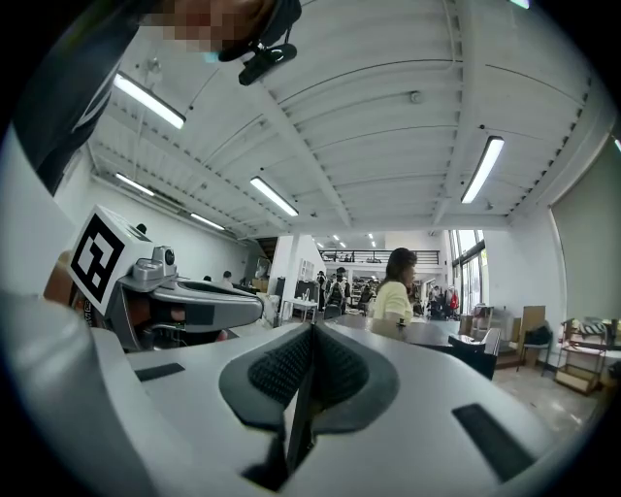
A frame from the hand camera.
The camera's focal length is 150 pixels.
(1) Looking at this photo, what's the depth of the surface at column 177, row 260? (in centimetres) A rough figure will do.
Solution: Around 378 centimetres
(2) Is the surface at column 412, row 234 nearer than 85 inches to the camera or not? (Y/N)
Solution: N
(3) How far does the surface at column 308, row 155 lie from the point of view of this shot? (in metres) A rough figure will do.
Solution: Around 1.95 metres
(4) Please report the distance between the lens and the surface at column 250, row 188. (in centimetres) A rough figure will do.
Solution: Around 310 centimetres
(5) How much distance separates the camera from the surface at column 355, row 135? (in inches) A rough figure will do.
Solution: Around 63 inches
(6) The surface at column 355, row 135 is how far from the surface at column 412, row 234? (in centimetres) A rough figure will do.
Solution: Around 459 centimetres
